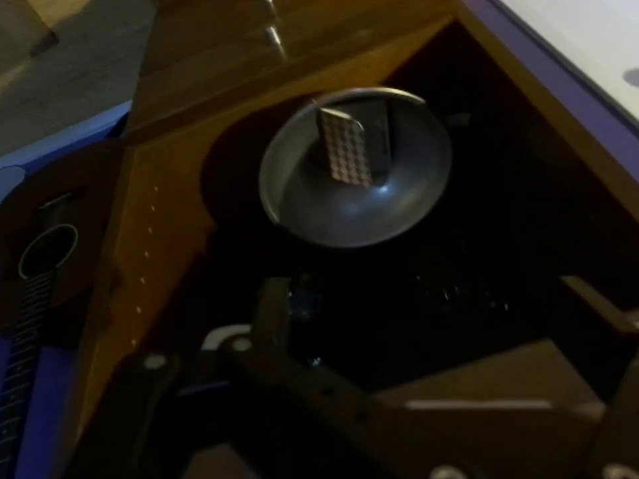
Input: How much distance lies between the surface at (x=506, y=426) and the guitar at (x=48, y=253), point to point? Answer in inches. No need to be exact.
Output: 37 inches
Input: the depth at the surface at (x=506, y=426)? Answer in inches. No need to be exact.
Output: 4 inches
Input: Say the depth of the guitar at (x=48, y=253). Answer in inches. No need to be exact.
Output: 35 inches
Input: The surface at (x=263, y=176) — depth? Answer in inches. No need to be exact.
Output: 18 inches
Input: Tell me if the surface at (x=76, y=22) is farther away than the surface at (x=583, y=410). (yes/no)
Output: yes
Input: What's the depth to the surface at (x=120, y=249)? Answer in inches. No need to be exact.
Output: 16 inches
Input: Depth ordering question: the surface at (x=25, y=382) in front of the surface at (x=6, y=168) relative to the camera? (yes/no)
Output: yes
